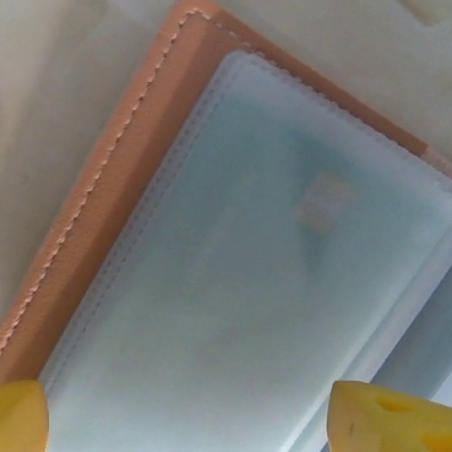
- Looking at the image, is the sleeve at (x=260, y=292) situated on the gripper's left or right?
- Right
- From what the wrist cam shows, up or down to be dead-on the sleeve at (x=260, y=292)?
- Up
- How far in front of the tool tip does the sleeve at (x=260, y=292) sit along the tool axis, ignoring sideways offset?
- Roughly 1.4 centimeters
